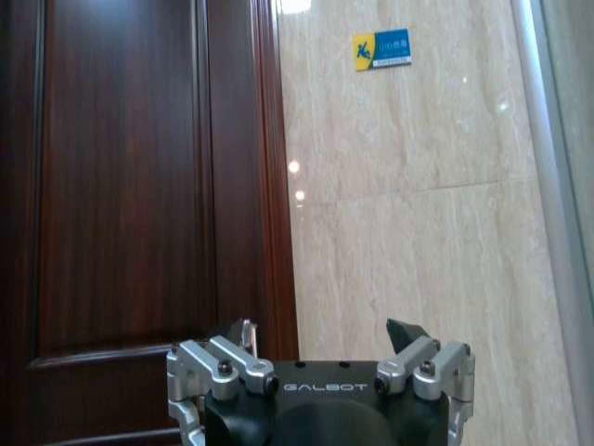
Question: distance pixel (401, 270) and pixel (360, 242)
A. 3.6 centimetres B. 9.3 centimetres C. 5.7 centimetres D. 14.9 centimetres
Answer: B.

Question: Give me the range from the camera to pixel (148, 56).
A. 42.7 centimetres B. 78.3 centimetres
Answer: B.

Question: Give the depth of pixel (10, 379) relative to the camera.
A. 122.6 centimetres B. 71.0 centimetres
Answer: B.

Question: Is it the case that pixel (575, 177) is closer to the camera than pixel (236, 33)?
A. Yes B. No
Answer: A.

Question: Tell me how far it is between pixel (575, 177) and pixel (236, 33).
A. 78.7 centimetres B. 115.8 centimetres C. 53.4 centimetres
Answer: A.

